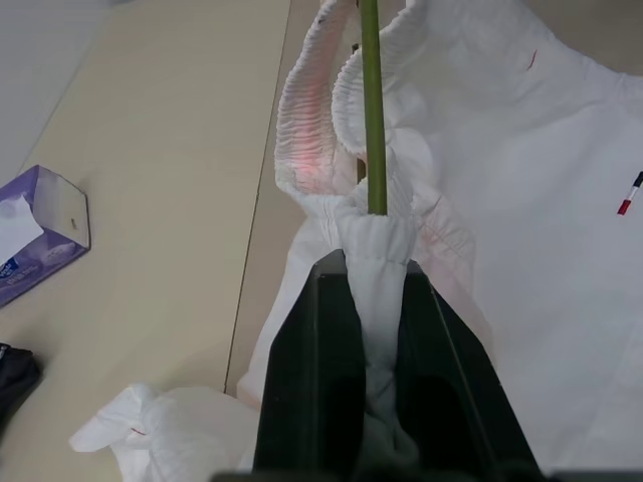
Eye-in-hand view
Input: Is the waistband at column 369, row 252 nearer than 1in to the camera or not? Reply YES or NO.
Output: NO.
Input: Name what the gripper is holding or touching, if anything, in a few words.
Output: gathered white fabric
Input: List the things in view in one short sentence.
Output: There is a white garment with an elastic edge, a thin green rod, a purple box, a black object at the left edge and the gripper's dark jaws, over a beige surface.
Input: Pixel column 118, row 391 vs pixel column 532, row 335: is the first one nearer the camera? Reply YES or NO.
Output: NO.
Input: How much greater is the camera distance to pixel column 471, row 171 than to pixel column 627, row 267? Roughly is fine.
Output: 2in.
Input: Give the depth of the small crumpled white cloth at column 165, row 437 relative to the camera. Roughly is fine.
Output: 8in.
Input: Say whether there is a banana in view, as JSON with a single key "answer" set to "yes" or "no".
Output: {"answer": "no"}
